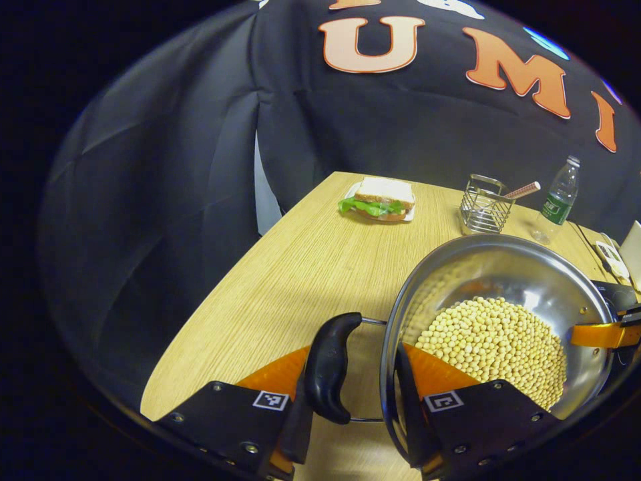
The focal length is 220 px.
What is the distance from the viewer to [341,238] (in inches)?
12.06

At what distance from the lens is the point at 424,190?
43.1 cm

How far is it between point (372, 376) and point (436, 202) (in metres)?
0.38

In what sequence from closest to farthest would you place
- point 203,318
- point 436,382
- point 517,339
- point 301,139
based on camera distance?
point 436,382
point 517,339
point 203,318
point 301,139

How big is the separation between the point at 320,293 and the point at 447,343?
0.472 ft

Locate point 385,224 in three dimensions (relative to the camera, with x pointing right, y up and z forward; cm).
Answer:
(10.4, 2.9, 32.8)

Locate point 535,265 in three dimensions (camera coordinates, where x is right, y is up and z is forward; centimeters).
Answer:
(22.0, -3.0, 13.2)

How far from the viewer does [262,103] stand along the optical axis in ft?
1.63

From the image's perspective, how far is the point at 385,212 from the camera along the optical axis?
30.8 cm

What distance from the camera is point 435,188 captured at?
0.44m

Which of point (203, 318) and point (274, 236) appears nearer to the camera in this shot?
point (203, 318)

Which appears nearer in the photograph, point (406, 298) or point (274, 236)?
point (406, 298)

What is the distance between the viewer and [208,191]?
0.49 metres

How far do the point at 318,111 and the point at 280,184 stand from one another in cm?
26.9

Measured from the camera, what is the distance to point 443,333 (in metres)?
0.14

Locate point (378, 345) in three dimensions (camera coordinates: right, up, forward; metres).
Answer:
(0.050, -0.111, 0.168)

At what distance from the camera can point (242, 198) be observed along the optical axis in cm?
55.1

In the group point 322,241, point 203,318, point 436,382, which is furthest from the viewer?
point 322,241

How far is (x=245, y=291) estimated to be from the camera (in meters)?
0.23

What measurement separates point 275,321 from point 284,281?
0.06 metres

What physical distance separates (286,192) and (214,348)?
0.54m

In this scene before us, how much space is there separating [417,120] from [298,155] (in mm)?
356

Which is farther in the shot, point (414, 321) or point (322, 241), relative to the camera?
point (322, 241)
